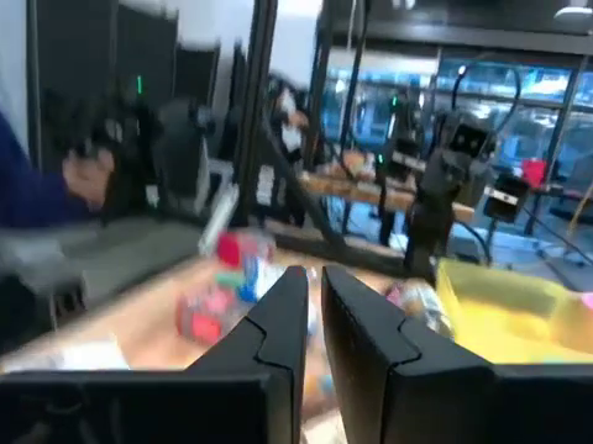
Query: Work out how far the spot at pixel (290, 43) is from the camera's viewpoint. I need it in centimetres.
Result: about 371.4 centimetres
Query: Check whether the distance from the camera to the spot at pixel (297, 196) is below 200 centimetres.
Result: yes
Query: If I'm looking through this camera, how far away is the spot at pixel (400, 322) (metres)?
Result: about 0.075 metres
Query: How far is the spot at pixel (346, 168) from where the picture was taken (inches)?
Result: about 78.7 inches
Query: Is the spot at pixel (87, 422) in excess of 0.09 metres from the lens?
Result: no
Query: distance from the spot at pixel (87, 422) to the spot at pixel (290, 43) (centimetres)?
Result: about 404.2 centimetres
